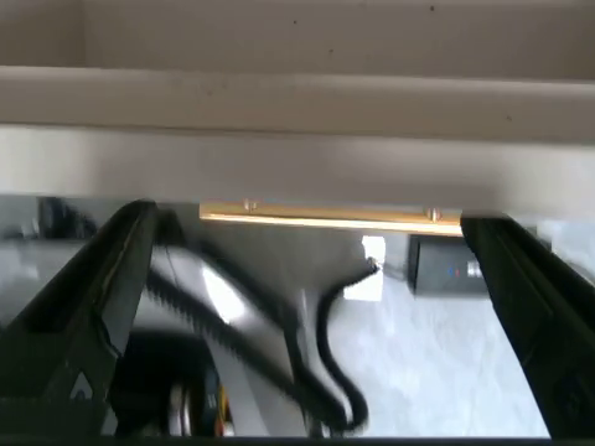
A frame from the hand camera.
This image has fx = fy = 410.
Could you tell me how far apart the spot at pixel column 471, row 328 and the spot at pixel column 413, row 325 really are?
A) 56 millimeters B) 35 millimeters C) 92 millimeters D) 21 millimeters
C
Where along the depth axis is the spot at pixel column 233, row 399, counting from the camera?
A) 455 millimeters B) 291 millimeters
A
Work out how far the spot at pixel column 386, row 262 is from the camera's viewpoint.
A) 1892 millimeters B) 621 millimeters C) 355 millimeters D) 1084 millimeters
B
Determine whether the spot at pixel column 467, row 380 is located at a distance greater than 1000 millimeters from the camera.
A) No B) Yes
A
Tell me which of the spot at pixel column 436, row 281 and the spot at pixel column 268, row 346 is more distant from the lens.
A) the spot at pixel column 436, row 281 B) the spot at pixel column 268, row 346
A
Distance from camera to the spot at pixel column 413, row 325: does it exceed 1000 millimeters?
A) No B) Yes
A
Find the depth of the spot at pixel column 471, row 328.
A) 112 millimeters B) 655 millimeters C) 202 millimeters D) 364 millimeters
B
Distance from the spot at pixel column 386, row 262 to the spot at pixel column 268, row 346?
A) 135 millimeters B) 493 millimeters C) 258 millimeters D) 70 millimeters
C
